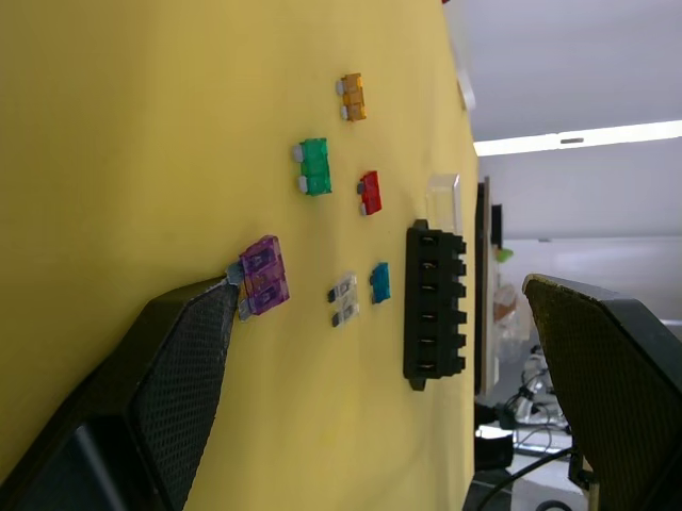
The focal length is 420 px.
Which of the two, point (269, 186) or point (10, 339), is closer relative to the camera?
point (10, 339)

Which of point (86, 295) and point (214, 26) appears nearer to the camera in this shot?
point (86, 295)

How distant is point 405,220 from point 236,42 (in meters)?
0.179

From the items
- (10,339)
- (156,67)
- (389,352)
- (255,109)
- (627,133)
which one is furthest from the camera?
(627,133)

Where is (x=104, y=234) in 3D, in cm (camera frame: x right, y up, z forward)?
(-4.2, 0.4, 7.3)

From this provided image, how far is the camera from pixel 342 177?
17.4 centimetres

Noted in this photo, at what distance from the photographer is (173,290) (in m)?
0.085

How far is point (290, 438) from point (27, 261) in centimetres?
9.5

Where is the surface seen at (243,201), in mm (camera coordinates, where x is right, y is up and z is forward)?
(-26, 15, 111)

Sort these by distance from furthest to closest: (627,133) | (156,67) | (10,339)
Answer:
(627,133)
(156,67)
(10,339)

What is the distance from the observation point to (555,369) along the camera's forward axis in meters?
0.085

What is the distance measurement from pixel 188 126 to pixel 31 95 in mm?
32

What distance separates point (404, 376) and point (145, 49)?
22.9 centimetres

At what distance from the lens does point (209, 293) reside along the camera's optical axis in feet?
0.280

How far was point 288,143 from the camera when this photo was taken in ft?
0.434

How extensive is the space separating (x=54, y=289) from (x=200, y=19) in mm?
68

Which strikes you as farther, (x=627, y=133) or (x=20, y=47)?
(x=627, y=133)

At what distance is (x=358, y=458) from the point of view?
191mm

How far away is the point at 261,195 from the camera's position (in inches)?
4.67

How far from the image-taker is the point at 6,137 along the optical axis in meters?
0.060

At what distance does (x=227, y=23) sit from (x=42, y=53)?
0.052 m

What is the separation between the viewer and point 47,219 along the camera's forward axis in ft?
0.211

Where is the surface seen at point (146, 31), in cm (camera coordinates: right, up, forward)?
(-3.9, 4.5, 8.1)
